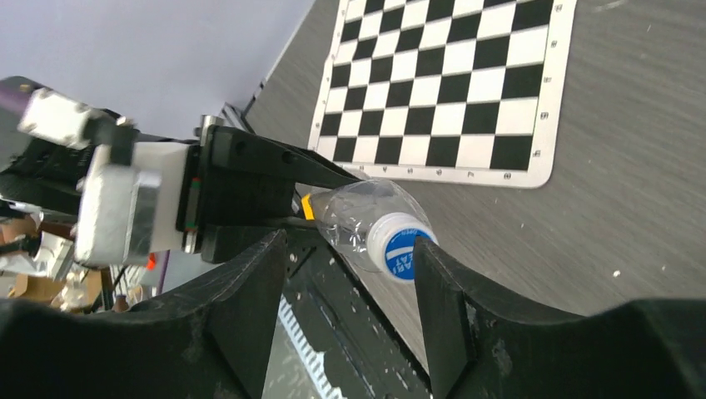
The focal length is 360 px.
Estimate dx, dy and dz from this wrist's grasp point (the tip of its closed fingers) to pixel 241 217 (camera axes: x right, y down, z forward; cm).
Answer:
(-6.7, -0.6, 7.4)

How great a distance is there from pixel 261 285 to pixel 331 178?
0.13m

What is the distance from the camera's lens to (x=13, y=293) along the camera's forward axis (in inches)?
122.91

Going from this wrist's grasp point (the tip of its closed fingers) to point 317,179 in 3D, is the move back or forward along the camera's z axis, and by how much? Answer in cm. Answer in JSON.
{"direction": "forward", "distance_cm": 8.0}

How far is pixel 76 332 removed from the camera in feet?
0.14

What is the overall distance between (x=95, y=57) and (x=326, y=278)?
1.664ft

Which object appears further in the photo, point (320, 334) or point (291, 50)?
point (291, 50)

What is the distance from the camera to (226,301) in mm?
82

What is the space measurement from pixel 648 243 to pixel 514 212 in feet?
0.34

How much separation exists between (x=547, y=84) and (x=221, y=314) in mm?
367

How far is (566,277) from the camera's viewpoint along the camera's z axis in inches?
11.98

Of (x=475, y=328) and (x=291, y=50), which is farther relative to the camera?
(x=291, y=50)

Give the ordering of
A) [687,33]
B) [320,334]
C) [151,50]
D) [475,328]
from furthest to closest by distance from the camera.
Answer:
[151,50], [320,334], [687,33], [475,328]

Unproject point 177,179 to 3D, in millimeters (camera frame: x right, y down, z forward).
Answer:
(-97, -12, 195)

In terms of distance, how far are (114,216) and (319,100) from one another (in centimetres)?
44.0

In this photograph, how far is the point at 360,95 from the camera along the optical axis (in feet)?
1.63

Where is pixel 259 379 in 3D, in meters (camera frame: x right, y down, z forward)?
(-0.030, 0.056, 0.111)

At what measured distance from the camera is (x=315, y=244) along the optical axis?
9.41 inches

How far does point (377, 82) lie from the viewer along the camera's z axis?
0.48 m

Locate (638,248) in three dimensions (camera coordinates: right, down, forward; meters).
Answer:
(0.221, 0.037, 0.278)

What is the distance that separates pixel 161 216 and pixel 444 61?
355mm

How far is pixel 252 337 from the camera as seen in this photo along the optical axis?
0.336 ft

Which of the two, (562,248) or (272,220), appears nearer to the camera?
(272,220)

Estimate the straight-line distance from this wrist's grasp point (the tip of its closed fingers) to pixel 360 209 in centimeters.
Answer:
5.1

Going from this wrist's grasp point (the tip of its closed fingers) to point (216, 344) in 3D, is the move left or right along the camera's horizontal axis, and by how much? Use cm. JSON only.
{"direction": "left", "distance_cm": 2.6}

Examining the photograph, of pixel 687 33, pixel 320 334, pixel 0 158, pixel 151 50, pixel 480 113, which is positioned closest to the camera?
pixel 0 158

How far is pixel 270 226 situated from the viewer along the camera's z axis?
220mm
